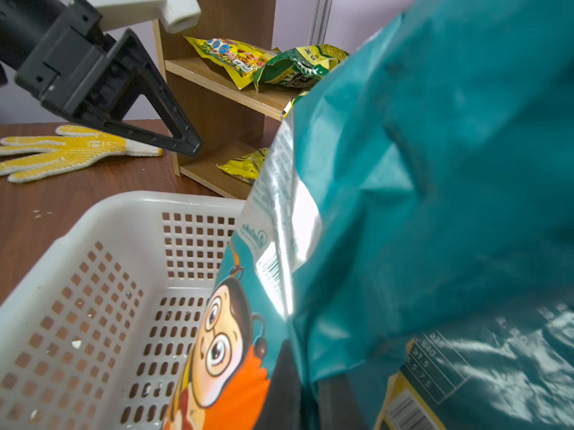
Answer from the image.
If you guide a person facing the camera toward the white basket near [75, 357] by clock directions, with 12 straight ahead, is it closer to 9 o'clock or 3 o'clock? 3 o'clock
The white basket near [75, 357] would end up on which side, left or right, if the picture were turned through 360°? left
